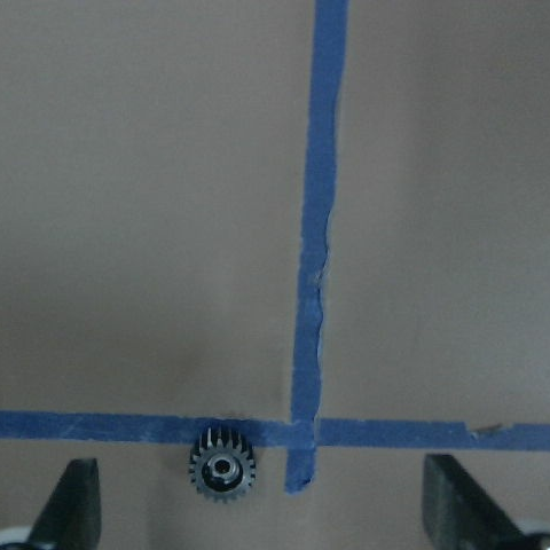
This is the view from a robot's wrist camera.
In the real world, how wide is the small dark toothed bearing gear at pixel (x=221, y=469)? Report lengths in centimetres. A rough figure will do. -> It's about 2 cm across.
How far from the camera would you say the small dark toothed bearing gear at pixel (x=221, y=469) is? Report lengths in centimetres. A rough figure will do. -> 17 cm, roughly.
